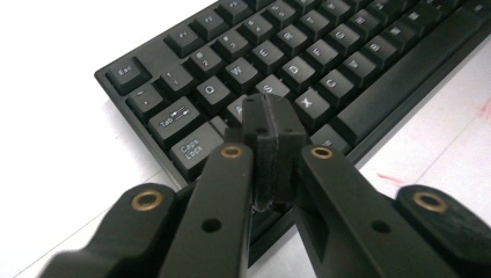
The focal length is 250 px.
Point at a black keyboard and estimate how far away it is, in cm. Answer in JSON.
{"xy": [353, 57], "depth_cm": 13.7}
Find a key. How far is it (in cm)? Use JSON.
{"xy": [126, 74], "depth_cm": 13.1}
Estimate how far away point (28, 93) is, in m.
0.151
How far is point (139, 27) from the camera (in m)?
0.173
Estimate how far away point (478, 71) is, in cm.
15.8
